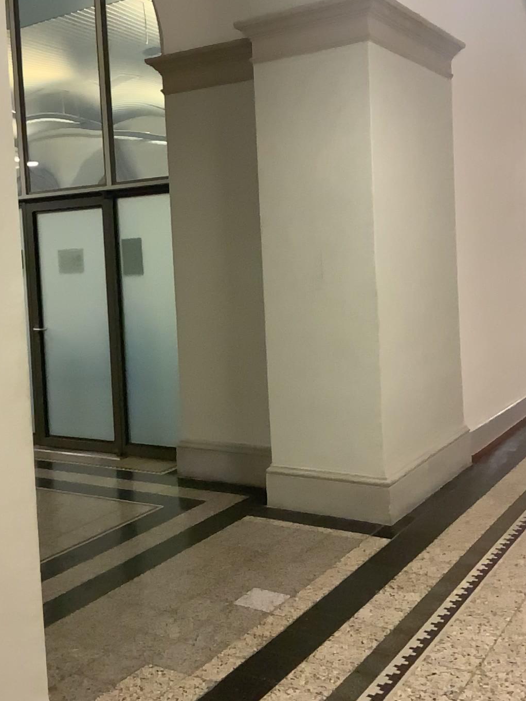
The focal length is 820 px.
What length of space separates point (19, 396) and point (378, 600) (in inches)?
81.4

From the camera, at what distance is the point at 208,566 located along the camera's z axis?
4.22 meters

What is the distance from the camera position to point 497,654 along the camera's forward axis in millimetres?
3238

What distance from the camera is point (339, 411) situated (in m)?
4.89

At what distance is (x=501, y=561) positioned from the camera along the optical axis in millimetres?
4118

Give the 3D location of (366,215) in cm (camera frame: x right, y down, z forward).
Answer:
(59, -77, 466)

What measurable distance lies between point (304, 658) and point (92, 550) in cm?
162

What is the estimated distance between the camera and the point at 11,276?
7.58 feet

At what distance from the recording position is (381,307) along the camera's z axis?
15.6ft

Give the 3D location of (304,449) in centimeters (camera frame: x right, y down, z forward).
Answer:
(25, 60, 506)

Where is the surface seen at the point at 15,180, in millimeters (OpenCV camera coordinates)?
(-708, -486, 2300)

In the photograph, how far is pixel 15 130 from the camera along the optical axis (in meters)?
2.31

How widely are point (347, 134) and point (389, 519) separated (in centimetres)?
219

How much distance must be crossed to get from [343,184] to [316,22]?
965 mm

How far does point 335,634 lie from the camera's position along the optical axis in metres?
3.42

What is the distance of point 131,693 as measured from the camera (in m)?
3.01
